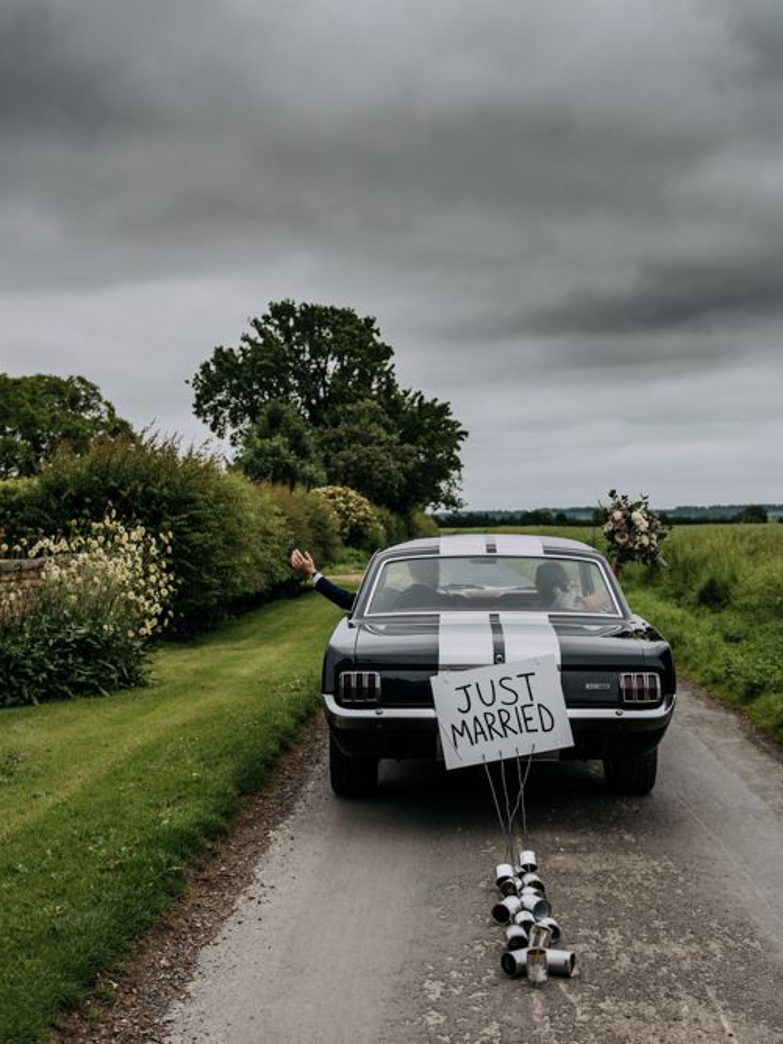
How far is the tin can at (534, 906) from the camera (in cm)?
466.4
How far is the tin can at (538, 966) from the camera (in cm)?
424.2
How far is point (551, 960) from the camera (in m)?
4.254
